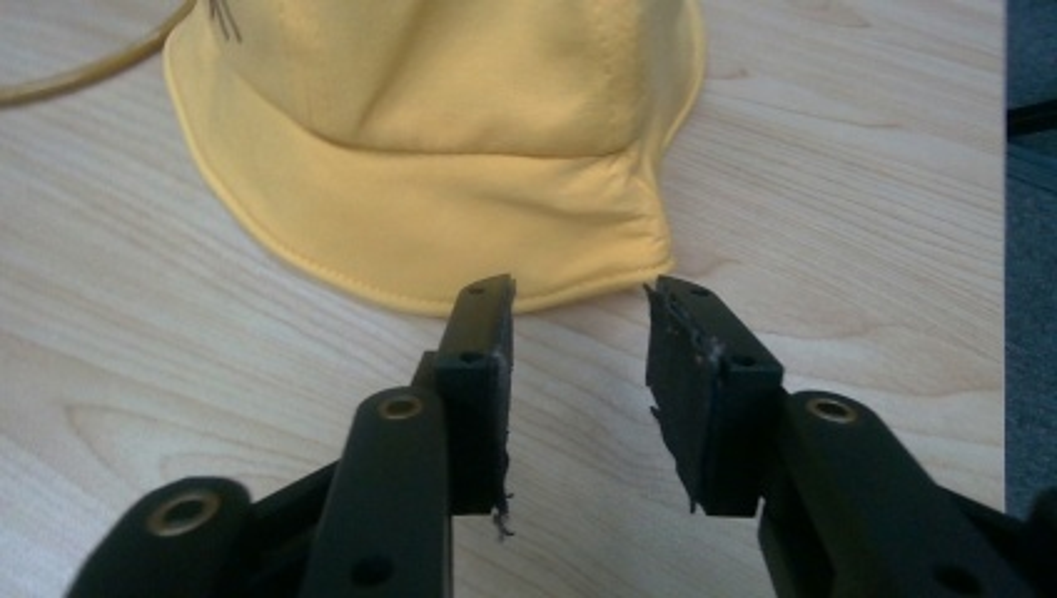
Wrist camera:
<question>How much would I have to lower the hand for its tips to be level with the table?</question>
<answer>50 millimeters.</answer>
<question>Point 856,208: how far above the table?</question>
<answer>0 millimeters.</answer>
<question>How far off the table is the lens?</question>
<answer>152 millimeters.</answer>
